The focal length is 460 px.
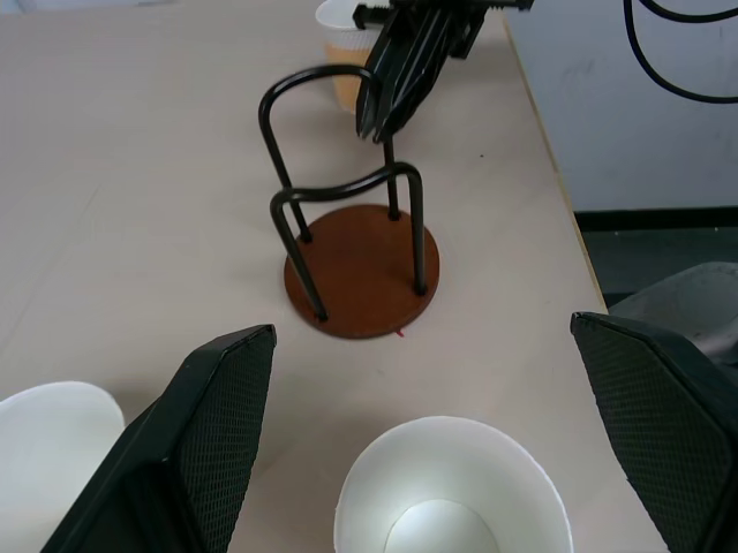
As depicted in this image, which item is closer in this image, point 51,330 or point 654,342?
point 654,342

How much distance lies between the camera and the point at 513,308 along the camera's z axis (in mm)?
283

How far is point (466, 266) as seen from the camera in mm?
303

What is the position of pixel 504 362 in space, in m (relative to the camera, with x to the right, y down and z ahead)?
(0.078, 0.049, 0.263)

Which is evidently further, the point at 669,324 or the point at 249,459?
the point at 669,324

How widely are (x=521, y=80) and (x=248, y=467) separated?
1.442 ft

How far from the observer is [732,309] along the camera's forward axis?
1.130 feet

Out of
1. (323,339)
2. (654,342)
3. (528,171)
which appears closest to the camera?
(654,342)

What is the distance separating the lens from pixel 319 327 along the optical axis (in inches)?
10.94

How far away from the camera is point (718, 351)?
349mm

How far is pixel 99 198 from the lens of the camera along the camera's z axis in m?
0.369

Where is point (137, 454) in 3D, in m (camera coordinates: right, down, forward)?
(-0.031, 0.023, 0.060)

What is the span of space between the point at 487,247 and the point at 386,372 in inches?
4.50

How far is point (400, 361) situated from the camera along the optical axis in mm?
267

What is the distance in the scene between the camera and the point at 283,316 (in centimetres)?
28.8

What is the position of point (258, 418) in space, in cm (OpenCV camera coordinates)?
(-2.2, 2.8, 9.1)

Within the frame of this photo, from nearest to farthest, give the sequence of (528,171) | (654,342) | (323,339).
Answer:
(654,342), (323,339), (528,171)

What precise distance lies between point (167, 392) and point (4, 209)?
0.410 meters

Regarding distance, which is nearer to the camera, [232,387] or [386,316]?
[232,387]

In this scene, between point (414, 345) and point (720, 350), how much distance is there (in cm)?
25.7

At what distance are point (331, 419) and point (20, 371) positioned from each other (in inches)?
7.88

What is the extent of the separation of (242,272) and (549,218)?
21.9 centimetres

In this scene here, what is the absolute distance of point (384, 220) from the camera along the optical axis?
325 mm
